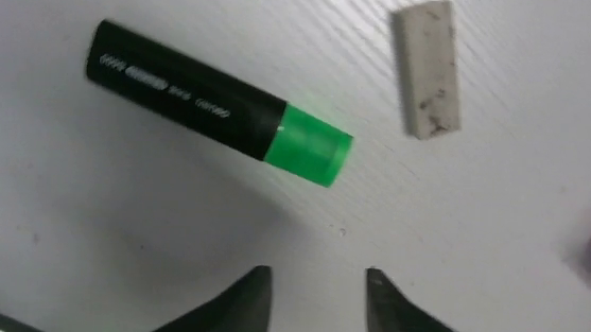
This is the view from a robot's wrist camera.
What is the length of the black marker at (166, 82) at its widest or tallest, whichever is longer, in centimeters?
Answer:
10.3 cm
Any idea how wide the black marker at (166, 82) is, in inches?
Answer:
1.0 in
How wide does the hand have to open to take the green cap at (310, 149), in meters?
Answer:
0.031 m
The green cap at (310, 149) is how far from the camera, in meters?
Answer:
0.176 m
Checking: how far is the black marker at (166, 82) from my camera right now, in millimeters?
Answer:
156 mm
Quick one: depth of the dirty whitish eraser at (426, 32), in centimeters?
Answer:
16.7 cm
